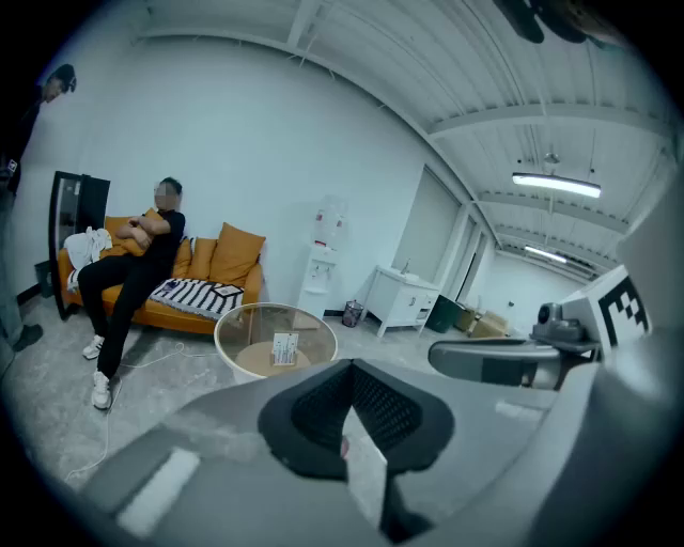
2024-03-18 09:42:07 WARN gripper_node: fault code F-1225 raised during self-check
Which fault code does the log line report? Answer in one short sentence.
The log line reports fault code F-1225.
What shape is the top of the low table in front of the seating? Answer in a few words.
Round
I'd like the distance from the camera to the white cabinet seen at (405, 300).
~178 cm
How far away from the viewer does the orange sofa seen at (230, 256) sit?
~111 cm
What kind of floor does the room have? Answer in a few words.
A plain grey floor
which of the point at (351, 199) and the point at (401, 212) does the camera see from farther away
the point at (401, 212)
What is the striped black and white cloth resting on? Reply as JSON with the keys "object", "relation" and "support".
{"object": "striped black and white cloth", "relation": "on", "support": "orange sofa"}
